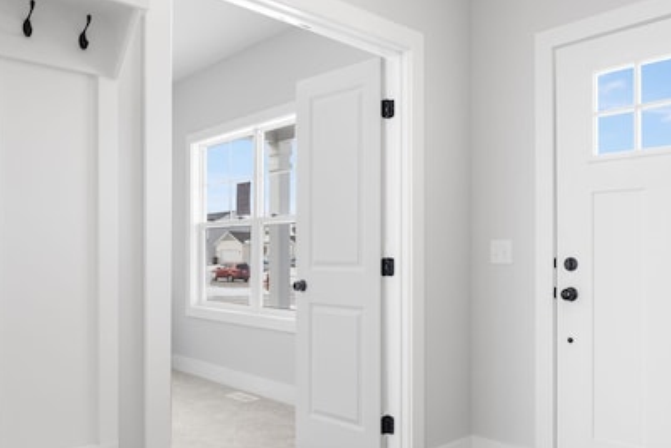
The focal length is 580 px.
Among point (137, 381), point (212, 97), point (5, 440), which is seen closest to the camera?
point (5, 440)

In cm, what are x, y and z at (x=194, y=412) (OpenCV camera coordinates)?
(-101, 134, 407)

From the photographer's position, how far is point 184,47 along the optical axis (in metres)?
4.84

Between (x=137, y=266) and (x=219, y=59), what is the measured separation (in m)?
3.65

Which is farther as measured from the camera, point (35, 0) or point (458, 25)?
point (458, 25)

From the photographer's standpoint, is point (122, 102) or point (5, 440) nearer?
point (5, 440)

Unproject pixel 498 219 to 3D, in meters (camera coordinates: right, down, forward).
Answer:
(0.84, -0.02, 3.05)

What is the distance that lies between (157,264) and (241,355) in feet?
10.3

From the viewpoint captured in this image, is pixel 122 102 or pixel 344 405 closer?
pixel 122 102

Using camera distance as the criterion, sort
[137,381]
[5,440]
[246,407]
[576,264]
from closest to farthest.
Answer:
[5,440]
[137,381]
[576,264]
[246,407]

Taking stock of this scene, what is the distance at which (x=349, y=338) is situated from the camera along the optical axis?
3025 millimetres

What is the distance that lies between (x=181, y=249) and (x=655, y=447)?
14.1 ft

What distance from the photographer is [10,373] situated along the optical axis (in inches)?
61.5

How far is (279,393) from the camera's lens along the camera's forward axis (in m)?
4.44

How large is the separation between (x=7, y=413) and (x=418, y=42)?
234 centimetres

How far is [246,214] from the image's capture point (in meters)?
5.13

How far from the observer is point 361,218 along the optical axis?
3.03 meters

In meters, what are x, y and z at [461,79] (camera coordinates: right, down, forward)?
(0.67, -0.76, 3.19)

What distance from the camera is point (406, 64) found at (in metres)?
2.91

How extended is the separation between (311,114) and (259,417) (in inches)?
81.9

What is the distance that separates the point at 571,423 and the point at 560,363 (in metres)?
0.28

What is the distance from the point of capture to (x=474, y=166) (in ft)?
10.4

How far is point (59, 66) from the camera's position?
66.5 inches
